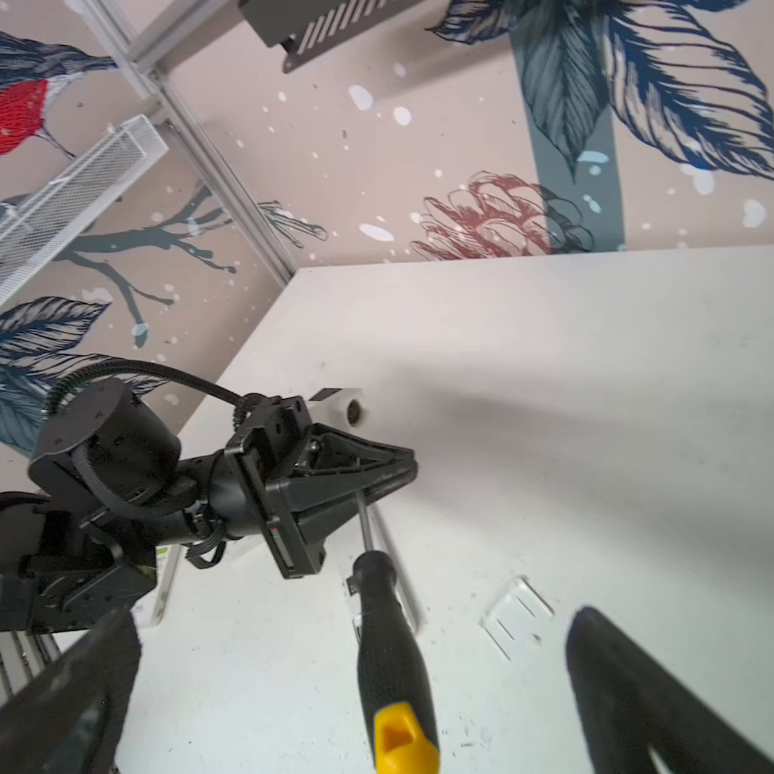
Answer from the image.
> In this image, how far are the gripper's fingertips from the screwdriver?
(A) 7 cm (B) 4 cm
(A)
